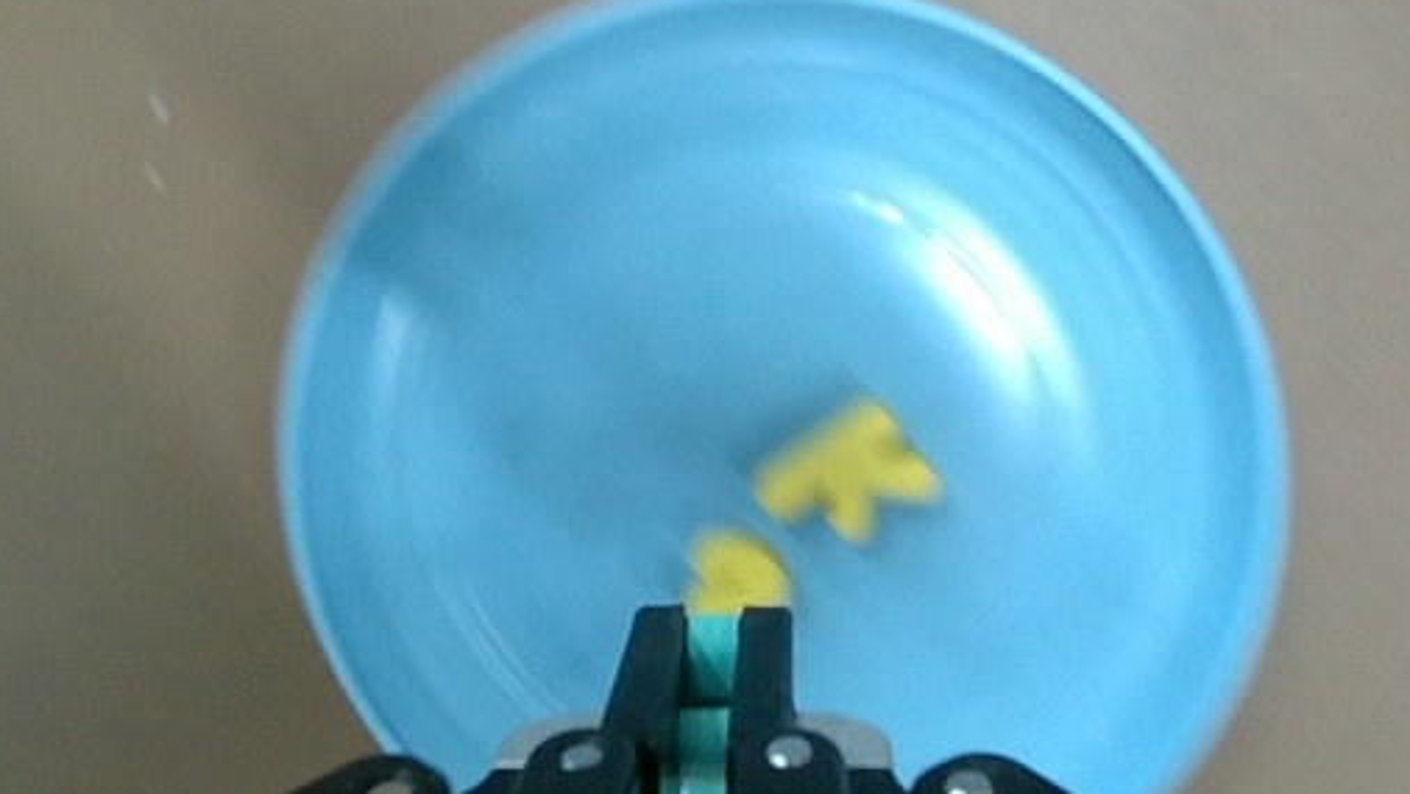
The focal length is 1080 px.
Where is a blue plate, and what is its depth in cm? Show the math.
Position in the image: (728, 207)
Endpoints: (289, 361), (1279, 415)
Size in pixels = sqrt((1279 - 289)^2 + (415 - 361)^2) = 991 px
Actual size: about 19.4 cm
Distance = focal length * actual size / size in pixels = 1080 * 19.4 / 991 = 21.1 cm
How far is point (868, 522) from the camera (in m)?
0.231
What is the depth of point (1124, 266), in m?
0.215
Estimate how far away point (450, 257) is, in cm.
22.3
